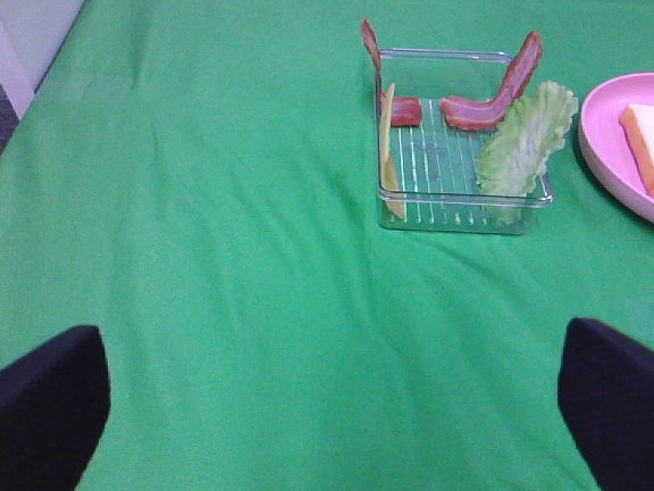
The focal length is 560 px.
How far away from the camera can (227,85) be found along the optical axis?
0.563m

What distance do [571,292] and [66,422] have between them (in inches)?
15.70

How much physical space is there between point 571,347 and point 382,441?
0.263m

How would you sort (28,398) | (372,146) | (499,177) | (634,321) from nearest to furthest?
(28,398)
(634,321)
(499,177)
(372,146)

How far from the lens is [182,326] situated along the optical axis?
1.320 ft

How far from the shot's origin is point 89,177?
1.588 feet

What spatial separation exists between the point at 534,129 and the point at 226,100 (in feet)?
0.951

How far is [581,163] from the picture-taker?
1.686 feet

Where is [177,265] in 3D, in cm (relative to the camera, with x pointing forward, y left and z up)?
(43.3, 11.4, -1.5)

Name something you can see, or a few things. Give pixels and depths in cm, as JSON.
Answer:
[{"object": "pale wall", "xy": [7, 34], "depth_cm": 50.1}]

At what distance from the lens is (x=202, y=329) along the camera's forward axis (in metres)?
0.401

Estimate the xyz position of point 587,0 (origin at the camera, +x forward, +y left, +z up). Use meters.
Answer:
(0.681, -0.323, 0.303)

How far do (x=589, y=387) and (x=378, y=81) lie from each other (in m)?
0.425

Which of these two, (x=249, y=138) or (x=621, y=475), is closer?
(x=621, y=475)

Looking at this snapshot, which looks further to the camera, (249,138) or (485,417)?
(249,138)

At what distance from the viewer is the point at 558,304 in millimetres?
422

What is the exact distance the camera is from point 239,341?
1.302ft

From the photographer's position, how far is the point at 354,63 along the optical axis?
1.945 ft
